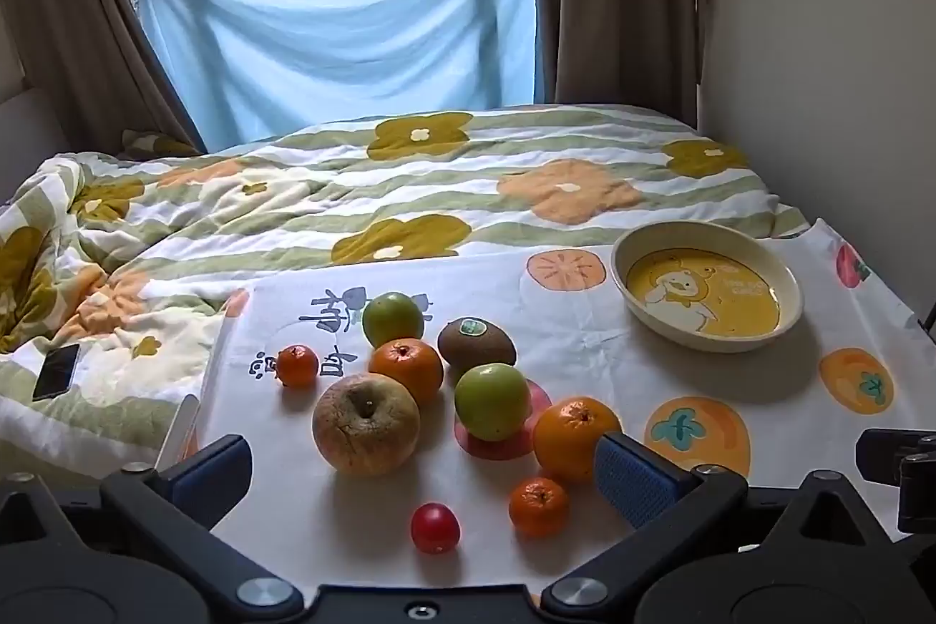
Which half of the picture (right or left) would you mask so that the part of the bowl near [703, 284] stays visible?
left

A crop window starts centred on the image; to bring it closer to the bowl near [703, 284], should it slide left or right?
right

